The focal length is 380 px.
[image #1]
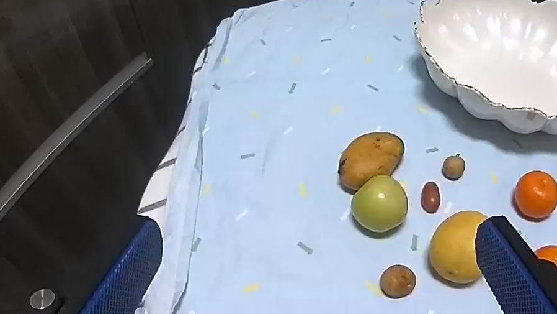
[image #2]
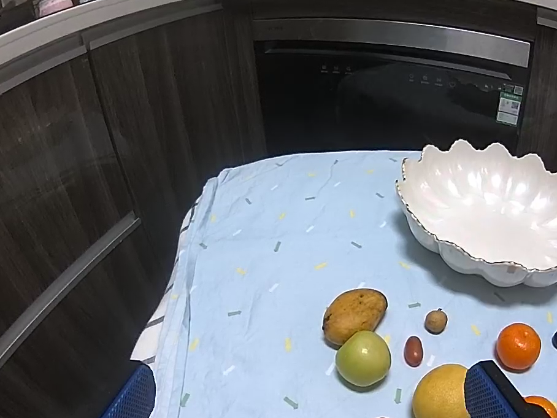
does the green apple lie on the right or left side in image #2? Right.
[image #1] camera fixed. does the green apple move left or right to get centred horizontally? Left.
